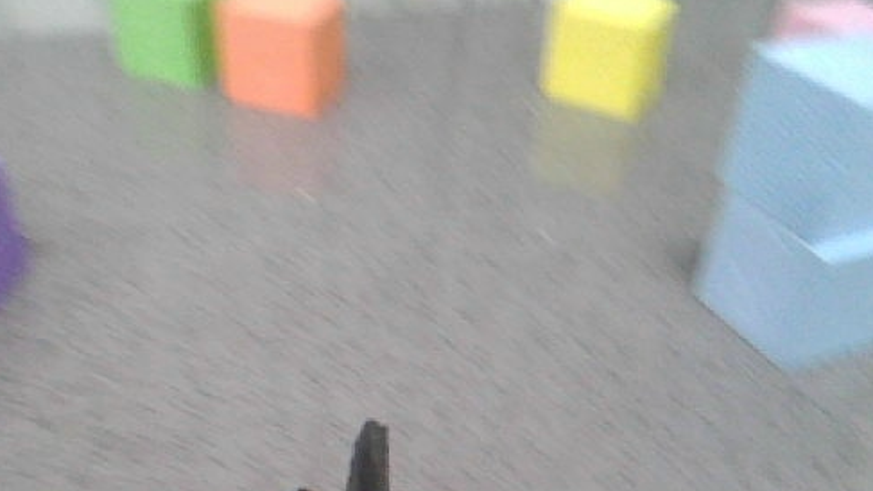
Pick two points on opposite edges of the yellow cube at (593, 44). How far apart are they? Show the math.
Actual size ≈ 7.9 cm
Opposite edges: (549, 35), (663, 58)
Size in pixels = √((663 − 549)² + (58 − 35)²) = 116 px
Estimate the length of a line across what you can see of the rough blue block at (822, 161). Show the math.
Actual size ≈ 8.4 cm
Opposite edges: (822, 38), (822, 239)
Size in pixels = 239 − 38 = 201 px
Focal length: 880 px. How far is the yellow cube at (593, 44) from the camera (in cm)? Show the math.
Depth = focal length × actual size / size in pixels = 880 × 7.9 / 116 = 59.9 cm
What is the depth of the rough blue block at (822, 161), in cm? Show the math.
Depth = focal length × actual size / size in pixels = 880 × 8.4 / 201 = 36.8 cm
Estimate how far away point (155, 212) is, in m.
0.49
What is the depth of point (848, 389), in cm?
38.5
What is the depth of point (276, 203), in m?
0.50
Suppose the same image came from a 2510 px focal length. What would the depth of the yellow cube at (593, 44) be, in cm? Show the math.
Depth = focal length × actual size / size in pixels = 2510 × 7.9 / 116 = 170.9 cm
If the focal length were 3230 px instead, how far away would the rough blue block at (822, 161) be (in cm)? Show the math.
Depth = focal length × actual size / size in pixels = 3230 × 8.4 / 201 = 135.0 cm
